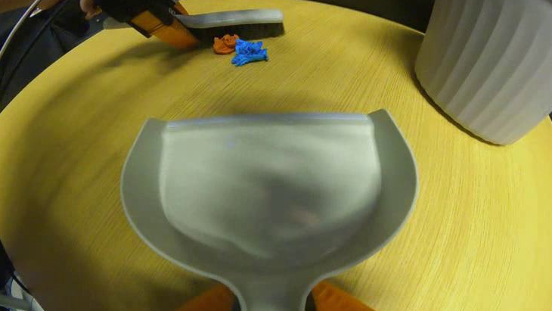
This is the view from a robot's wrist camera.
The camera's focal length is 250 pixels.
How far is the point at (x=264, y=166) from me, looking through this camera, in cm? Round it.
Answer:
18
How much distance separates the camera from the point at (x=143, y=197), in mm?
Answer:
148
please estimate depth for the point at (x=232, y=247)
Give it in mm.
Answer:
145
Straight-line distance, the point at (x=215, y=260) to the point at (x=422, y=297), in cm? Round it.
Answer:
15
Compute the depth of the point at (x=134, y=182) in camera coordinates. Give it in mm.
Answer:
147
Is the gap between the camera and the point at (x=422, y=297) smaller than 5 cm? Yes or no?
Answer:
No.
